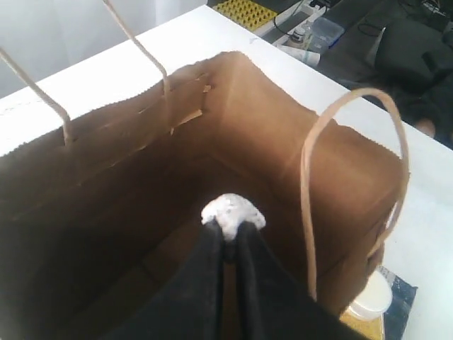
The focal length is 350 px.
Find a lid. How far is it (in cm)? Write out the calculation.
Position in the image: (373, 301)
Edges: (360, 319), (387, 281)
Span in pixels = √((387 - 360)² + (319 - 281)²) = 47 px
Physical span ≈ 3.8 cm
Distance from the camera = focal length × physical span / span in pixels = 350 × 3.8 / 47 = 28.3 cm
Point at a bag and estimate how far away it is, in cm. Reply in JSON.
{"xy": [109, 196], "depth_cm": 26.9}
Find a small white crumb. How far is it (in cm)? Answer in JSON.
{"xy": [230, 209], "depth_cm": 11.4}
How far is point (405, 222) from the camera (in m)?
0.528
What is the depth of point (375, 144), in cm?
22.4
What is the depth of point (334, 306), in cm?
17.8
